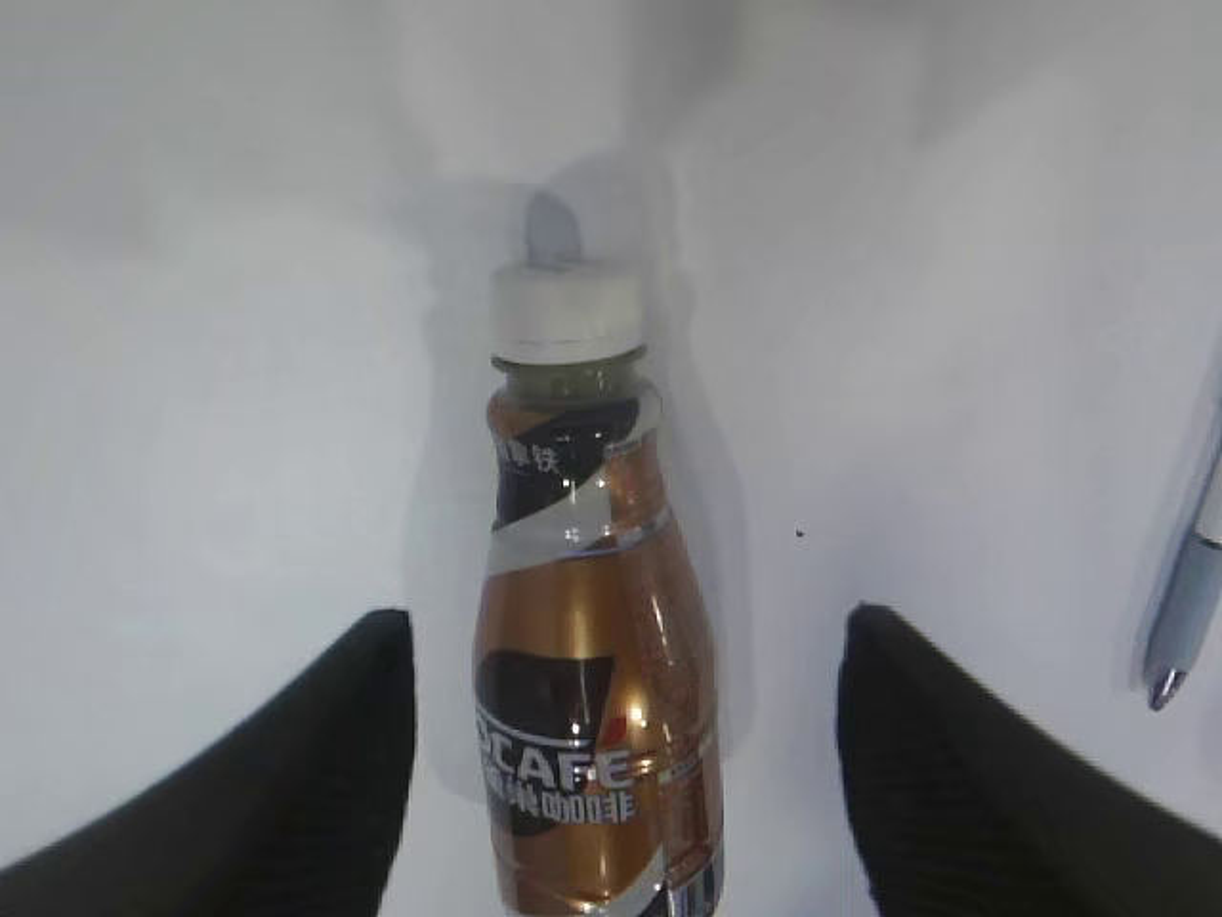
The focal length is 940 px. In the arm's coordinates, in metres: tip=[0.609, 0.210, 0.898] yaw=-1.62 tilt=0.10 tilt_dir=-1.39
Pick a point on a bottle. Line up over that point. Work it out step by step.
Bottle: at (596, 692)
Where the gripper would land: (589, 451)
Offset right in the image ≈ 0.001 m
Offset up in the image ≈ -0.049 m
Image right, in the arm's axes = (cos(yaw), sin(yaw)) = (cos(-1.62), sin(-1.62)) = (-0.049, -0.999)
Image up, in the arm's axes = (-sin(yaw), cos(yaw)) = (0.999, -0.049)
Move = offset right × image right + offset up × image up = 0.001 × (-0.049, -0.999) + (-0.049) × (0.999, -0.049) = (-0.049, 0.001) m
Target = tip + move = (0.609, 0.210) + (-0.049, 0.001) = (0.560, 0.211) m
Distance to move = √((-0.049)² + 0.001²) = 0.049 m
Lined up already (within 0.02 m)? 0.049 ≥ 0.02, so no
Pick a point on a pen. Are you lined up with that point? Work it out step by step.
Pen: at (1194, 591)
Where the gripper would land: (589, 451)
Offset right in the image ≈ 0.171 m
Offset up in the image ≈ -0.060 m
Image right, in the arm's axes = (cos(yaw), sin(yaw)) = (cos(-1.62), sin(-1.62)) = (-0.049, -0.999)
Image up, in the arm's axes = (-sin(yaw), cos(yaw)) = (0.999, -0.049)
Move = offset right × image right + offset up × image up = 0.171 × (-0.049, -0.999) + (-0.060) × (0.999, -0.049) = (-0.068, -0.168) m
Target = tip + move = (0.609, 0.210) + (-0.068, -0.168) = (0.541, 0.042) m
Distance to move = √((-0.068)² + (-0.168)²) = 0.181 m
Lined up (within 0.02 m)? 0.181 ≥ 0.02, so no
